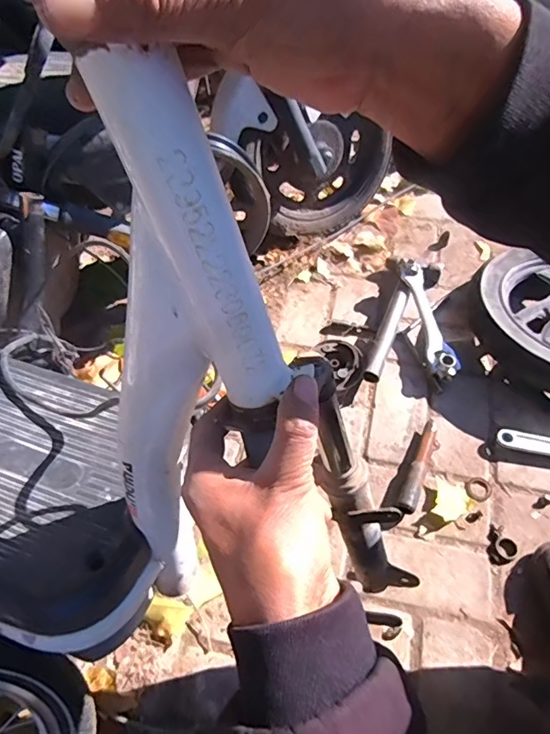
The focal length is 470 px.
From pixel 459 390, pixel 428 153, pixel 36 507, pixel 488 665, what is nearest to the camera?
pixel 428 153

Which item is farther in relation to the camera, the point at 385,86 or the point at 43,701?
the point at 43,701

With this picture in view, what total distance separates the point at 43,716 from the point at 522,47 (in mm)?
676

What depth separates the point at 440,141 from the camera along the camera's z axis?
0.212 m

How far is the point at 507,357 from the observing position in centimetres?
78.9

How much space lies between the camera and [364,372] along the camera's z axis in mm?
819

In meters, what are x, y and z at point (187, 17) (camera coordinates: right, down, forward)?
(-0.028, -0.113, 0.154)

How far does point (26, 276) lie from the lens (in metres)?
0.722

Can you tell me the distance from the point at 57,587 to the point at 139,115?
0.385 meters

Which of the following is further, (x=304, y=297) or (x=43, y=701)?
(x=304, y=297)

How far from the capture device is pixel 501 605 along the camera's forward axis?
0.641m

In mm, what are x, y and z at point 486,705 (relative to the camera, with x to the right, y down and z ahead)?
(256, 410, 576)

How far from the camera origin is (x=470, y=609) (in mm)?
640

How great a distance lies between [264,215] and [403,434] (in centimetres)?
46.9

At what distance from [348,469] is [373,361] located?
43.0 centimetres

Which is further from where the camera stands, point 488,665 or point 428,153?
point 488,665

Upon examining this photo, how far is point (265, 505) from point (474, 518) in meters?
0.579

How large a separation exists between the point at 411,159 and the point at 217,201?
97 mm

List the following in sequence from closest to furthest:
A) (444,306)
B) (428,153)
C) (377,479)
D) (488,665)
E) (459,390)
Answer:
(428,153) → (488,665) → (377,479) → (459,390) → (444,306)

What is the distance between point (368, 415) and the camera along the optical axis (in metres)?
0.807

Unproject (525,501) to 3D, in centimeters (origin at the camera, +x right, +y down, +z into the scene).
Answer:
(37.7, 20.2, 71.4)

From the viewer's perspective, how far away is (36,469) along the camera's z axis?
0.488 m

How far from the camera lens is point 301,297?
0.964 m
